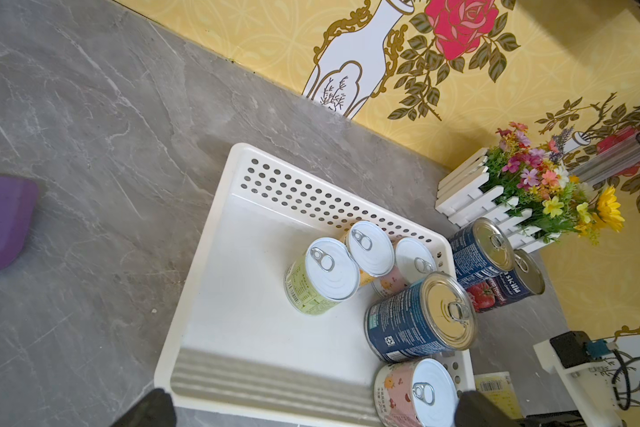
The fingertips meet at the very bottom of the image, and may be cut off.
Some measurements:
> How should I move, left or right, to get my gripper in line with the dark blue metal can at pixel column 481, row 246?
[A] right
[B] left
A
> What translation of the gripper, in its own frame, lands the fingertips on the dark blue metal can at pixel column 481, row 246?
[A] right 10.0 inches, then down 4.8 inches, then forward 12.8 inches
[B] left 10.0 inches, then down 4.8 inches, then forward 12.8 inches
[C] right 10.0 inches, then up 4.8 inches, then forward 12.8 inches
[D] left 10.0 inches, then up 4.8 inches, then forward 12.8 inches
A
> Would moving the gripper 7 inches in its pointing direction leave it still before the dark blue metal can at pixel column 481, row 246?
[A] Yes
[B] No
A
